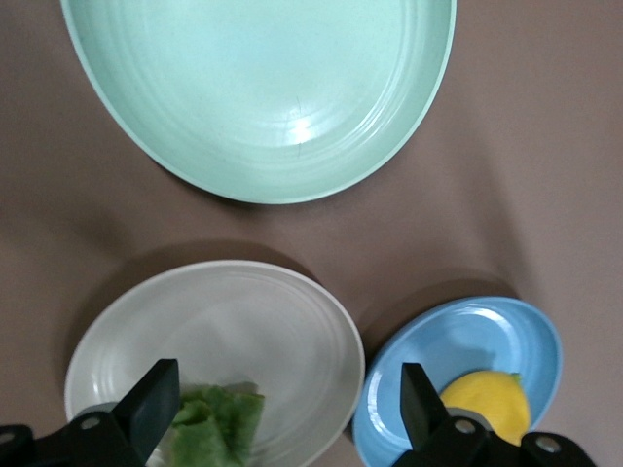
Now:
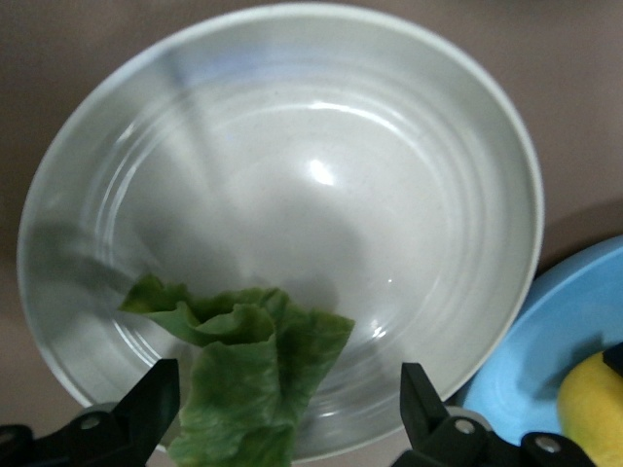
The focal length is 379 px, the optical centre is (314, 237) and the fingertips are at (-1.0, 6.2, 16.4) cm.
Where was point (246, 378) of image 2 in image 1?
[201, 444]
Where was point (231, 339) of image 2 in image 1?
[188, 422]
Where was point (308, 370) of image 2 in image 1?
[242, 431]
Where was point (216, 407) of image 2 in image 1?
[188, 464]
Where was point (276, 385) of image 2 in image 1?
[222, 445]
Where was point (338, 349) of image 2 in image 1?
[256, 417]
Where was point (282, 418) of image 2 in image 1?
[231, 463]
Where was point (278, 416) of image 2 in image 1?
[228, 463]
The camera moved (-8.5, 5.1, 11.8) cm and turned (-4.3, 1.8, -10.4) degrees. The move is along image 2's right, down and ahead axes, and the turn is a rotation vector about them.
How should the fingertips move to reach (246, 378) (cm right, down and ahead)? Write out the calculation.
Same point in image 1: (201, 444)
Lens distortion: small
Without the rotation = (201, 444) rotated by (4.3, -1.8, 10.4) degrees = (160, 387)
Disparity in x = 160 - 246 = -86 px
Pixels from centre = 160 - 314 = -154 px
Depth = (focal length * move right - pixels from centre * move ahead) / disparity = (379 * (-8.5) - (-154) * 11.8) / (-86) = (-3221.5 - (-1817.2)) / (-86) = -1404.3 / (-86) = 16.3 cm
Right of the camera = (x - centre x) * depth / focal length = (246 - 314) * 16.3 / 379 = -2.9 cm
Down from the camera = (y - centre y) * depth / focal length = (378 - 237) * 16.3 / 379 = 6.1 cm
From the fingertips = (right, down, depth) - fingertips = (-2.9, 6.1, 16.3) - (-1.0, 6.2, 16.4) = (-1.9, -0.1, -0.1) cm
Is that point where the fingertips would close? yes
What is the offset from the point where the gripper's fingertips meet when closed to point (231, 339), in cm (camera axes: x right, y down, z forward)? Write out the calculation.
Same point in image 1: (188, 422)
Lens distortion: small
Without the rotation = (188, 422) rotated by (4.3, -1.8, 10.4) degrees = (150, 364)
Disparity in x = 150 - 231 = -81 px
Pixels from centre = 150 - 314 = -164 px
Depth = (focal length * move right - pixels from centre * move ahead) / disparity = (379 * (-8.5) - (-164) * 11.8) / (-81) = (-3221.5 - (-1935.2)) / (-81) = -1286.3 / (-81) = 15.9 cm
Right of the camera = (x - centre x) * depth / focal length = (231 - 314) * 15.9 / 379 = -3.5 cm
Down from the camera = (y - centre y) * depth / focal length = (339 - 237) * 15.9 / 379 = 4.3 cm
From the fingertips = (right, down, depth) - fingertips = (-3.5, 4.3, 15.9) - (-1.0, 6.2, 16.4) = (-2.5, -1.9, -0.5) cm
Is that point where the fingertips would close? no
